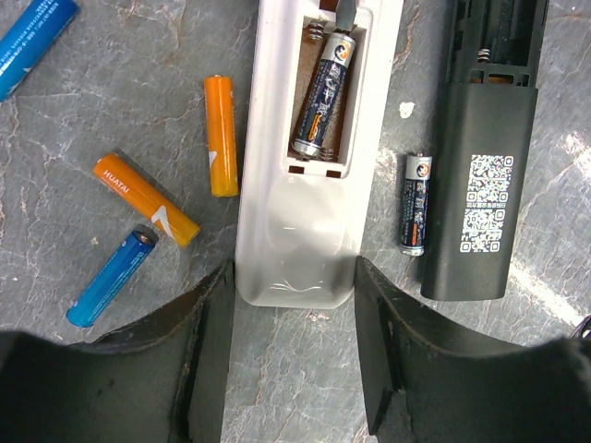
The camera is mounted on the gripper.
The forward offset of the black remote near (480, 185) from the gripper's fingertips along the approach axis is 2.3 centimetres.
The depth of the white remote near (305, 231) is 13.5 centimetres.
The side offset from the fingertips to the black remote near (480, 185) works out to 7.5 centimetres right.
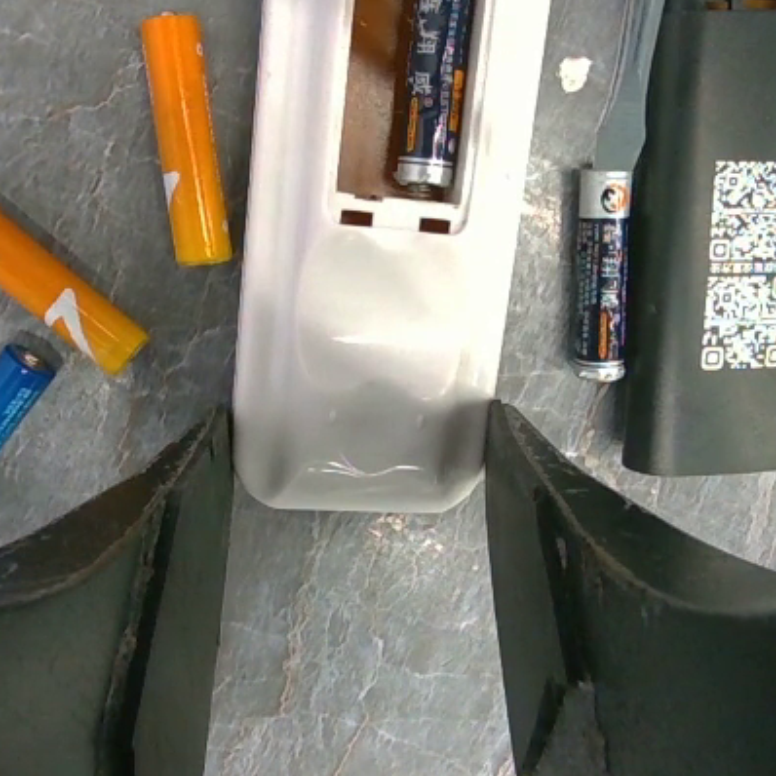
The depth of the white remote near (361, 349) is 13.6 centimetres.
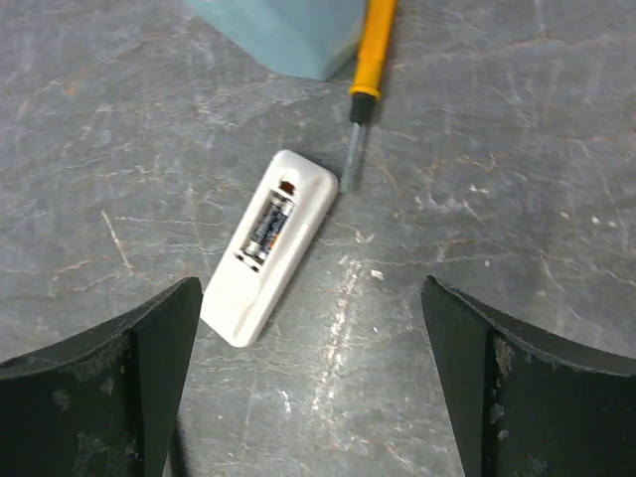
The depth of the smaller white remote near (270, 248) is 24.7 centimetres.
